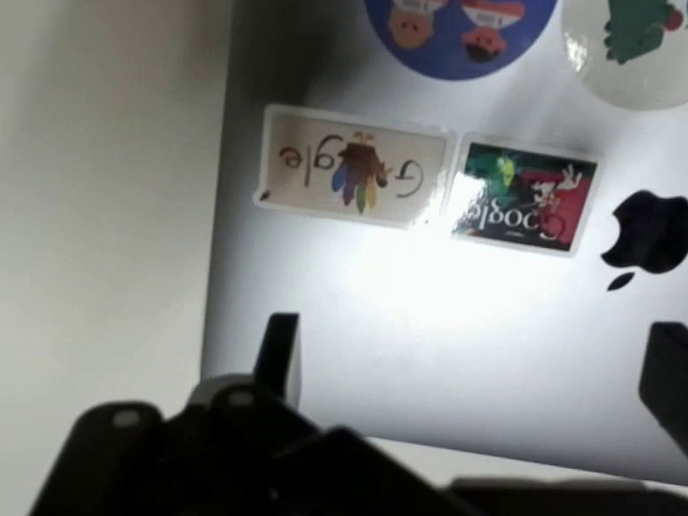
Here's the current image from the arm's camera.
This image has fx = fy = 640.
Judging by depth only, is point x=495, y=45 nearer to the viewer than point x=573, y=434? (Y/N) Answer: Y
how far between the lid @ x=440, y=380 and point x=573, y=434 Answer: 6 cm
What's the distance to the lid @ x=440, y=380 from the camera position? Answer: 27 cm
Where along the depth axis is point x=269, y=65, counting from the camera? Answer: 22 cm
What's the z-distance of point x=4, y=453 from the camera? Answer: 29 cm
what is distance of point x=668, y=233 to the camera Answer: 24 cm
